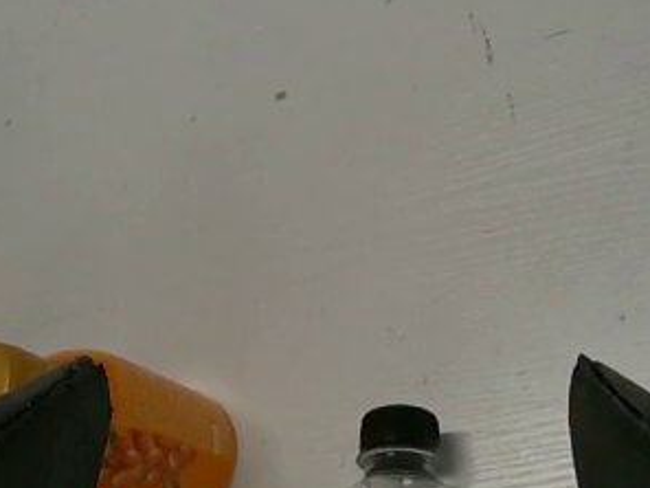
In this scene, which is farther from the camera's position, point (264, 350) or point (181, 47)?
point (181, 47)

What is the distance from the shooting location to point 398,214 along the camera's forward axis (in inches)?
15.24

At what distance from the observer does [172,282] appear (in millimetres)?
437

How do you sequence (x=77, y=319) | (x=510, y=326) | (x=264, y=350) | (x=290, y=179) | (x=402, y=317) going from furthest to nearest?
(x=77, y=319), (x=290, y=179), (x=264, y=350), (x=402, y=317), (x=510, y=326)

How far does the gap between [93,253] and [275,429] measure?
0.163m

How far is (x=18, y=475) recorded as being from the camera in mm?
113

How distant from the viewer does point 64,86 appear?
549 millimetres

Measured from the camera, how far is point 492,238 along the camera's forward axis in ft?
1.178

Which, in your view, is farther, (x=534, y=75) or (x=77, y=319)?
(x=77, y=319)

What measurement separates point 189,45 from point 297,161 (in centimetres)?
12.4

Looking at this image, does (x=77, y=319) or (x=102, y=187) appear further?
(x=102, y=187)

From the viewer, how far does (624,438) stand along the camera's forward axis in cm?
11.5

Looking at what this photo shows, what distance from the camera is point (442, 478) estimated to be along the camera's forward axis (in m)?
0.326

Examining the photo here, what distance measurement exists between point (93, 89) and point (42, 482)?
44.3 cm

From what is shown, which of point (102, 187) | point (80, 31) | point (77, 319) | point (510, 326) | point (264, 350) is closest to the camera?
point (510, 326)

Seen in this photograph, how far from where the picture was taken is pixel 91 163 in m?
0.506

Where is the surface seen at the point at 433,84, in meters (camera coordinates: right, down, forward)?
(0.052, -0.075, 0.409)

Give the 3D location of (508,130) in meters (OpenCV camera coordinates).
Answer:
(0.081, -0.049, 0.378)

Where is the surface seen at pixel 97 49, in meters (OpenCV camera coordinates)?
(-0.141, -0.120, 0.549)

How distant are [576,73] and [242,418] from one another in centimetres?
21.1

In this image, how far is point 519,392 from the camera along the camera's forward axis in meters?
0.325

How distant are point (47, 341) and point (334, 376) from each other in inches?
7.00

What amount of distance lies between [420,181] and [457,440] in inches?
4.74
